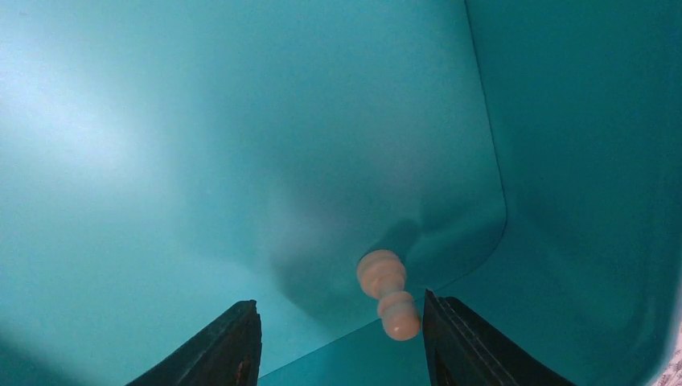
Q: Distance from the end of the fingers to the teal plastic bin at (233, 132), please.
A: About 5.8 cm from the teal plastic bin.
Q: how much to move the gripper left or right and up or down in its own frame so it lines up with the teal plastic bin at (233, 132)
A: Shift 2.9 cm left and 4.9 cm up.
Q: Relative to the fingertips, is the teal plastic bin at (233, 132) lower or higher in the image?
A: In the image, the teal plastic bin at (233, 132) appears higher than the fingertips.
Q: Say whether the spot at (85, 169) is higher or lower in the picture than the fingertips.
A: In the picture, the spot at (85, 169) appears higher than the fingertips.
